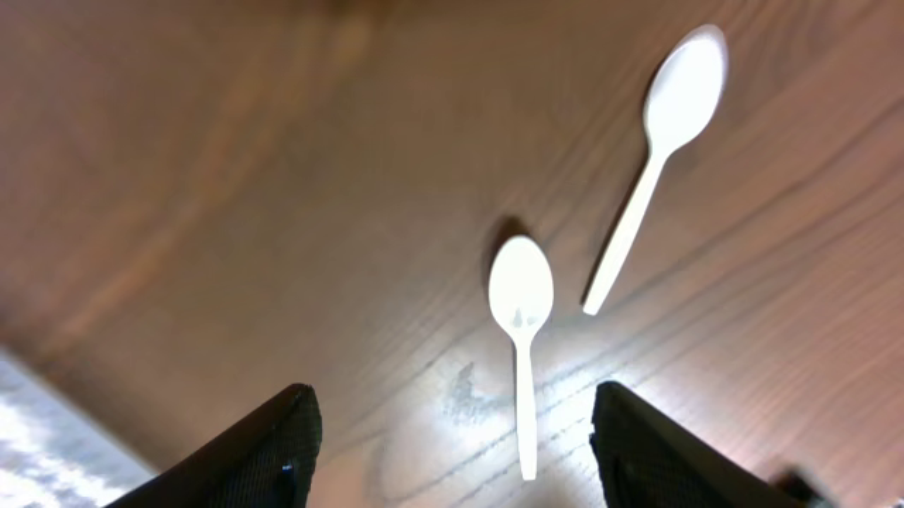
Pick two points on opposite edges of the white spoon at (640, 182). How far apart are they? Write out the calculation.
Physical size ~ 15.5 cm
Opposite edges: (592, 279), (717, 28)
Size in the image = sqrt((717 - 592)**2 + (279 - 28)**2) = 280 px
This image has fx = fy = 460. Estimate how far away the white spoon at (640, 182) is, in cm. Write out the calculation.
Distance = focal length * physical size / size in the image = 460 * 15.5 / 280 = 25.5 cm
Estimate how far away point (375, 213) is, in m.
0.276
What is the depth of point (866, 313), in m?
0.278
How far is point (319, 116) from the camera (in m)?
0.266
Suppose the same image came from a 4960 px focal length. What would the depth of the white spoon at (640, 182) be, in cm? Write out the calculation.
Distance = focal length * physical size / size in the image = 4960 * 15.5 / 280 = 274.6 cm
